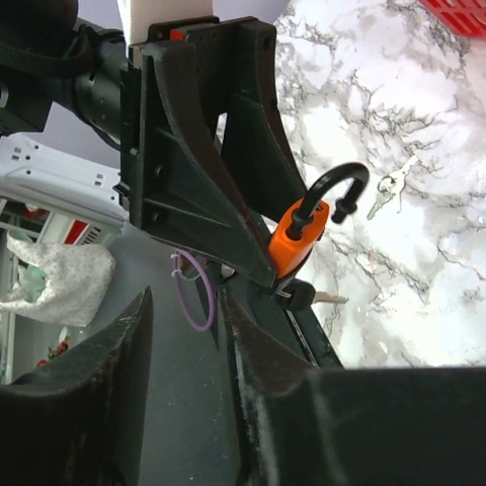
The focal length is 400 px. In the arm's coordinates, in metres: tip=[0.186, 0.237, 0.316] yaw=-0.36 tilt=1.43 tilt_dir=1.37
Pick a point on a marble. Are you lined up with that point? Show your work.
Marble: at (380, 88)
Where the gripper would land, going straight down: (472, 378)
Error right in the picture ≈ 0.000 m
Error up in the picture ≈ 0.337 m
Picture right, in the arm's axes = (cos(yaw), sin(yaw)) = (cos(-0.36), sin(-0.36)) = (0.936, -0.352)
Picture up, in the arm's axes = (-sin(yaw), cos(yaw)) = (0.352, 0.936)
Move = error right × picture right + error up × picture up = 0.000 × (0.936, -0.352) + 0.337 × (0.352, 0.936) = (0.119, 0.315) m
Goal = tip + move = (0.186, 0.237) + (0.119, 0.315) = (0.305, 0.552) m
Length of the move = √(0.119² + 0.315²) = 0.337 m
Lined up (within 0.02 m)? 0.337 ≥ 0.02, so no
